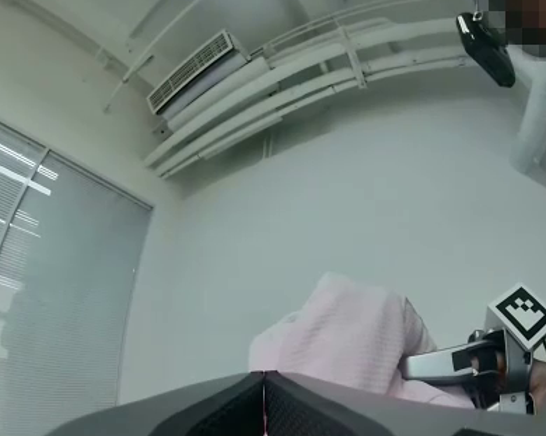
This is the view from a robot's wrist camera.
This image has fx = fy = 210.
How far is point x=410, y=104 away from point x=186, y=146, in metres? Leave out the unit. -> 1.868
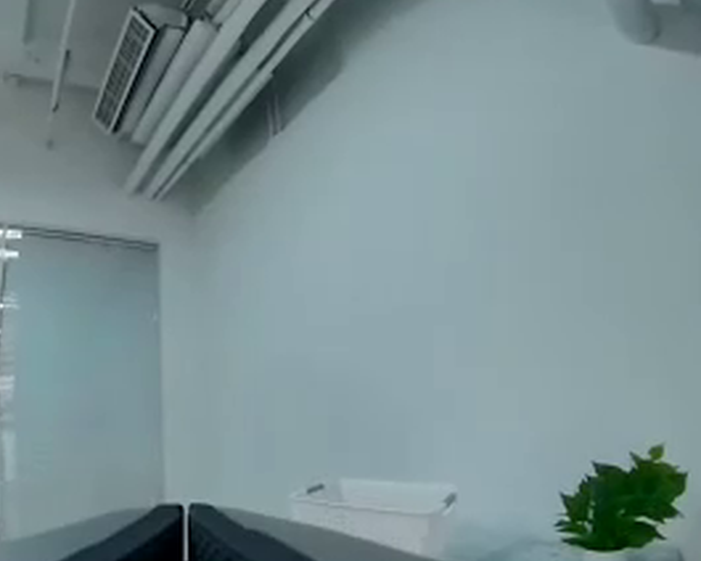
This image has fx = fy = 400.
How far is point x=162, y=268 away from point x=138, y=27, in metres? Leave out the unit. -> 1.658
